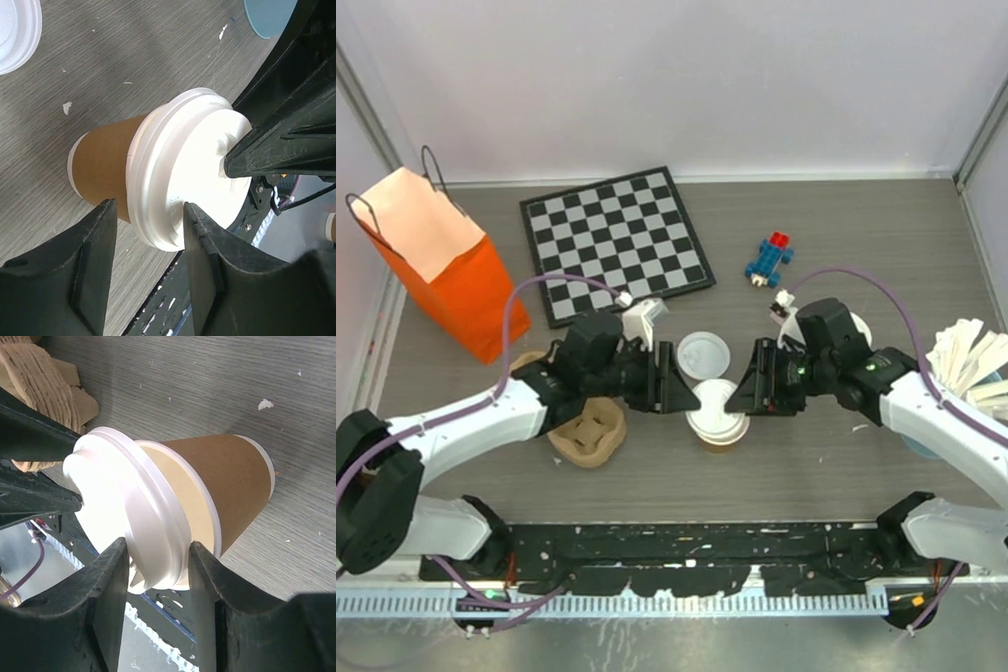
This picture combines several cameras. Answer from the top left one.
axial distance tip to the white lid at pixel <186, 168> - 1.0 centimetres
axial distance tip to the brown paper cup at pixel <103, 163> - 3.8 centimetres
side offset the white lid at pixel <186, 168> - right by 1.8 centimetres
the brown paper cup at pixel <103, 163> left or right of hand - left
